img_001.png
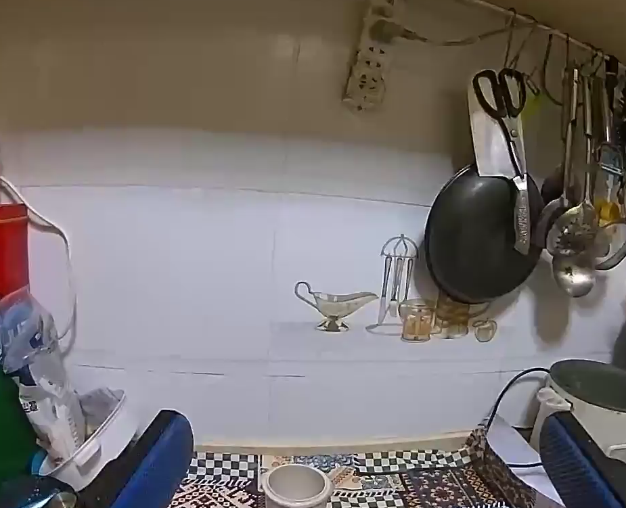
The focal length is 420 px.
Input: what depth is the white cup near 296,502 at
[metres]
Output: 0.45 m
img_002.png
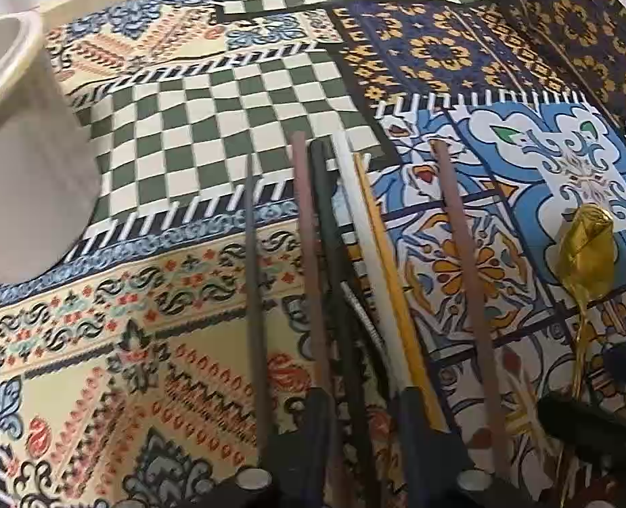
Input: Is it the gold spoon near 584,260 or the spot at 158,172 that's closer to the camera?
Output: the gold spoon near 584,260
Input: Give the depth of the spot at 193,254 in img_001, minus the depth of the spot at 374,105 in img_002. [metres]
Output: 0.39 m
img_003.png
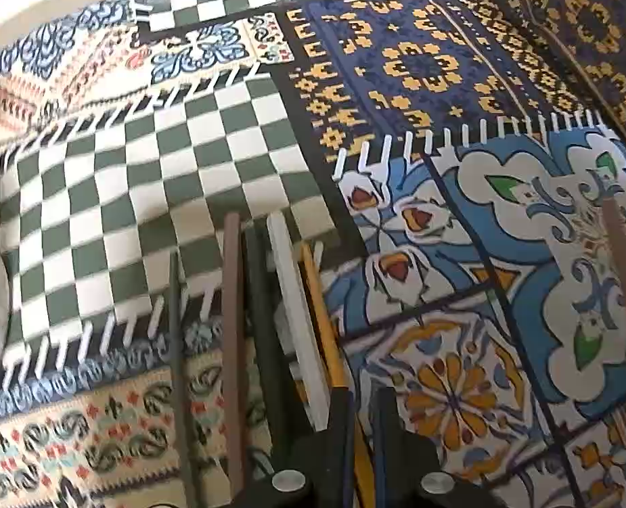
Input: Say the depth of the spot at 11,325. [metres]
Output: 0.13 m
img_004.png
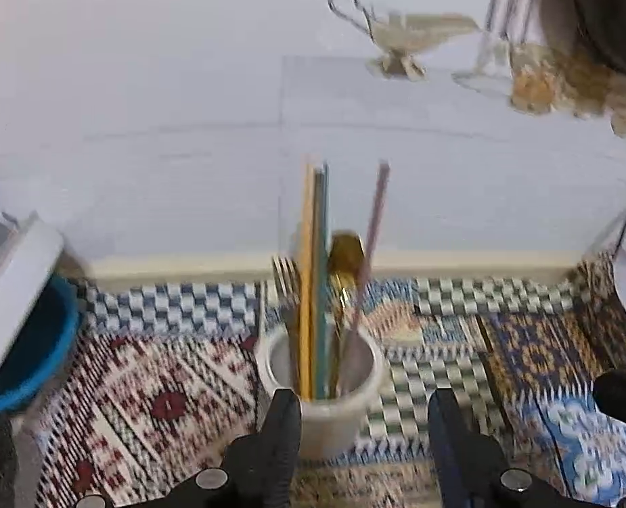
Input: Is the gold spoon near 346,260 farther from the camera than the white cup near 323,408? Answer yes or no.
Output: yes
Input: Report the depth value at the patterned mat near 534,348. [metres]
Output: 0.41 m
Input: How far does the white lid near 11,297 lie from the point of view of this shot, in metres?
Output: 0.25 m
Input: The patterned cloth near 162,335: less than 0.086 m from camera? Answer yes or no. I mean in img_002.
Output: no
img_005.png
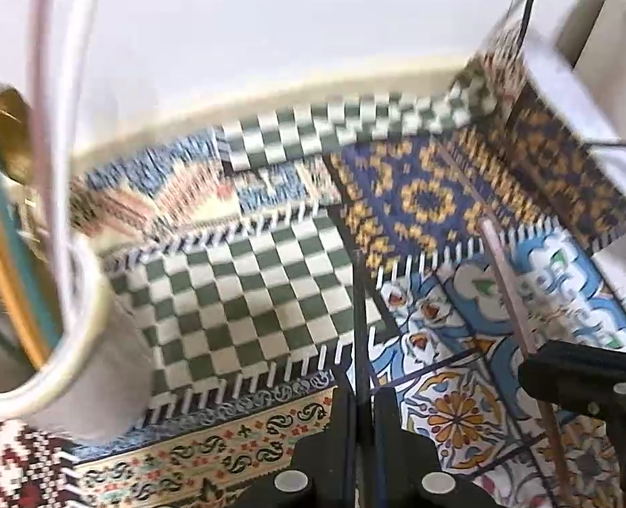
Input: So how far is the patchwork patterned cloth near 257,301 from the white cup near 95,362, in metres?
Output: 0.11 m
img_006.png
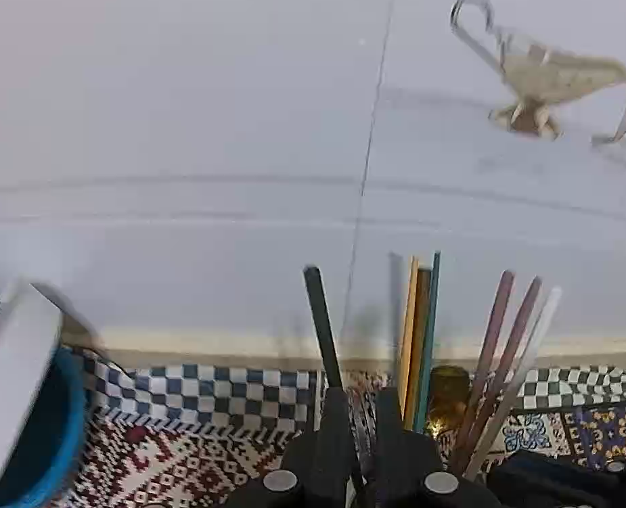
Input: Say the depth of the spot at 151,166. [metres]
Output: 0.25 m
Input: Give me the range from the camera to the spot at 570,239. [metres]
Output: 0.28 m
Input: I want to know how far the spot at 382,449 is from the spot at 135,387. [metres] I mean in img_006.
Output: 0.30 m
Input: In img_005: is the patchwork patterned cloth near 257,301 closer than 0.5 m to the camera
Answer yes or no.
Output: yes
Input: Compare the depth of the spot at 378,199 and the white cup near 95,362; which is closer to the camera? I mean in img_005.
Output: the white cup near 95,362
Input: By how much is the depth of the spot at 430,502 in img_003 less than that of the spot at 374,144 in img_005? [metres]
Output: 0.26 m
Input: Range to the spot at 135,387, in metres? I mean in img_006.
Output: 0.33 m
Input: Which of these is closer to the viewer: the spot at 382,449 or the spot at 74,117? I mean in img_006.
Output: the spot at 382,449
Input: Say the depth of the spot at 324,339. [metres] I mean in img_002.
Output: 0.15 m
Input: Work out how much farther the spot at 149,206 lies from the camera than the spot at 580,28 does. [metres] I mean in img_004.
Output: 0.12 m
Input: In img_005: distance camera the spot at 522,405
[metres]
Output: 0.21 m
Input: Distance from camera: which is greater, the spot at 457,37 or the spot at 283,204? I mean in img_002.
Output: the spot at 457,37
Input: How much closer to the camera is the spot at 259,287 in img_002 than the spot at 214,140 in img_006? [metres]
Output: 0.08 m
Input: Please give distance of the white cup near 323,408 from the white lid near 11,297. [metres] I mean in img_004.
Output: 0.25 m
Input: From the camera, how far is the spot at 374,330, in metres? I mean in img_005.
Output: 0.23 m
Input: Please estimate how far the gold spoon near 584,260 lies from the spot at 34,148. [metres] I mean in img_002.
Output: 0.23 m
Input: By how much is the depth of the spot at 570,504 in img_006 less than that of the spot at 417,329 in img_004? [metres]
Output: 0.33 m
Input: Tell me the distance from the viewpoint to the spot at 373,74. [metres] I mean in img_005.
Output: 0.33 m
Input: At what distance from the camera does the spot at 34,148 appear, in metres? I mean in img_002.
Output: 0.12 m
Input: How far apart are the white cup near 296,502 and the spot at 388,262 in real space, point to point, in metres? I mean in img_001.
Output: 0.38 m
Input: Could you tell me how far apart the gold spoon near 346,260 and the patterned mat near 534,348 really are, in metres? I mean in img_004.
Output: 0.27 m
